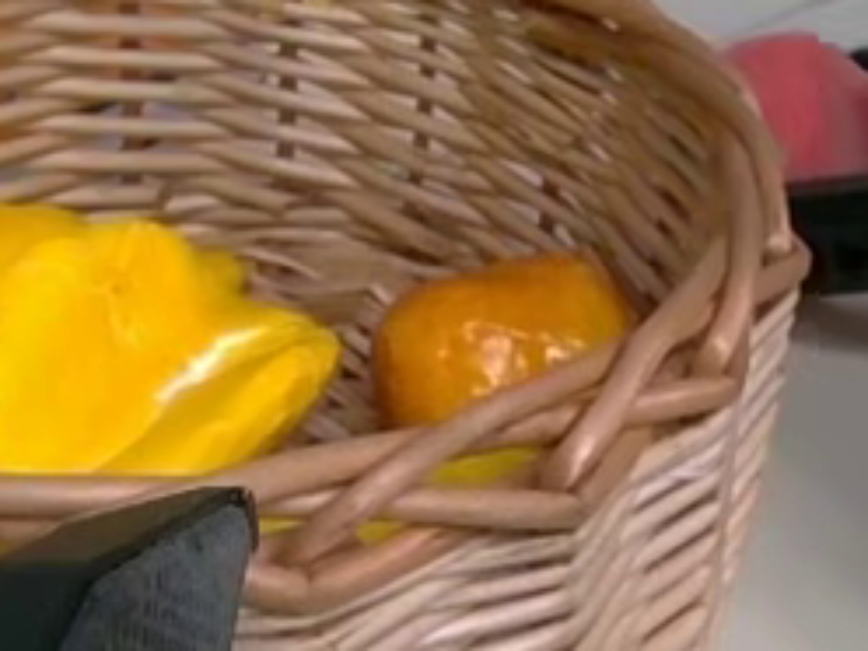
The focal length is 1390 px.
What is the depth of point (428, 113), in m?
0.30
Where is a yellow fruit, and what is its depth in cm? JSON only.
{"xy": [460, 337], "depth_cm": 24.7}
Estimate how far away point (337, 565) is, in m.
0.15
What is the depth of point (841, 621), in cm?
27.2
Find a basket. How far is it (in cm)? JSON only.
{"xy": [372, 92], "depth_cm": 29.7}
